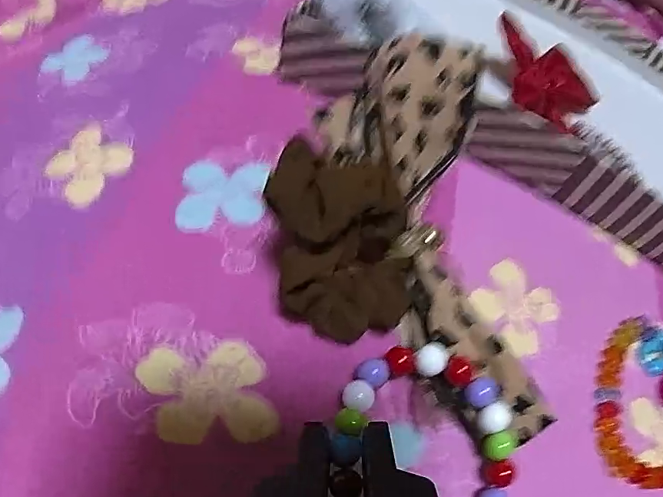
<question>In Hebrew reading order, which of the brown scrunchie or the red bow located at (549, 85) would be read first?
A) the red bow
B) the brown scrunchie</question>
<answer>A)</answer>
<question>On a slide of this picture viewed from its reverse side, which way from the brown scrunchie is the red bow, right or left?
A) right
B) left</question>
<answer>B)</answer>
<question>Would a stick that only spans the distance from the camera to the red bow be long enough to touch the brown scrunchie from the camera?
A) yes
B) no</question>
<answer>A)</answer>
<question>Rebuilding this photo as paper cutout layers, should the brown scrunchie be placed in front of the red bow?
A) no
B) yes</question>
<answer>B)</answer>
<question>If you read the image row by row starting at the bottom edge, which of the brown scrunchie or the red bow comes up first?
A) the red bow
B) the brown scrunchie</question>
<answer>B)</answer>
